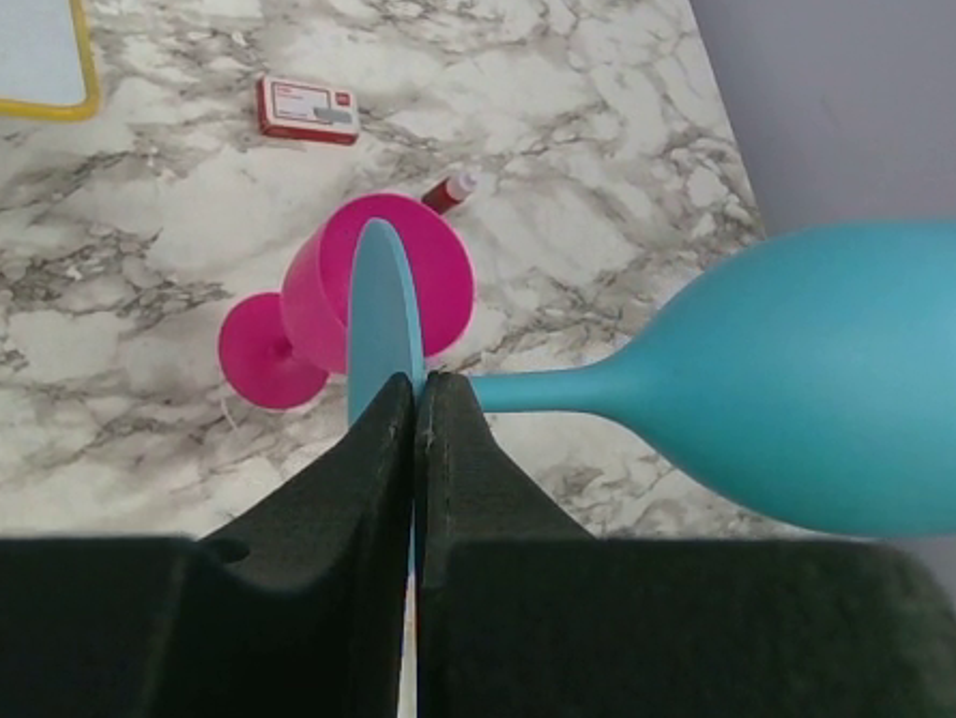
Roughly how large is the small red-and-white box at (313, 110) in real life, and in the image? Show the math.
Physical span ≈ 7.0 cm
Edge pixels: (259, 104), (357, 115)
Span in pixels = sqrt((357 - 259)^2 + (115 - 104)^2) = 99 px
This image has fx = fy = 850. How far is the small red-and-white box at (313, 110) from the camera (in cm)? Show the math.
Depth = focal length * physical span / span in pixels = 850 * 7.0 / 99 = 60.1 cm
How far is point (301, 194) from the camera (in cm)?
57.3
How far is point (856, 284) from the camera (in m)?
0.181
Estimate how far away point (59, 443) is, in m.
0.449
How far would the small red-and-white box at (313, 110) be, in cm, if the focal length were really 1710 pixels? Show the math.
Depth = focal length * physical span / span in pixels = 1710 * 7.0 / 99 = 120.9 cm
